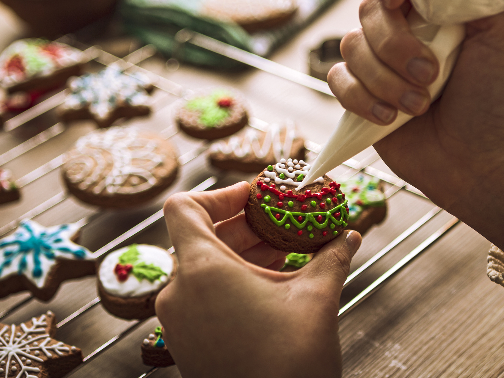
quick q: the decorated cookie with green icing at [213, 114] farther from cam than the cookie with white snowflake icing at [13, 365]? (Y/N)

Y.

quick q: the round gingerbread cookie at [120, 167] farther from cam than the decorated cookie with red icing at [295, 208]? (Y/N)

Y.

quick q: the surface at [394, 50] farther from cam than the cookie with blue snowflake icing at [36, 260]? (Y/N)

N.

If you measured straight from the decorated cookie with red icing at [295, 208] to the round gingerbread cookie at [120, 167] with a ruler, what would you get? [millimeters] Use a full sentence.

The estimated distance from the round gingerbread cookie at [120, 167] to the decorated cookie with red icing at [295, 208] is 160 millimeters.

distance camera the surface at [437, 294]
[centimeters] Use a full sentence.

The surface at [437, 294] appears at a camera distance of 47.0 centimeters.

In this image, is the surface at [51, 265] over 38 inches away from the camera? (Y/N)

N.

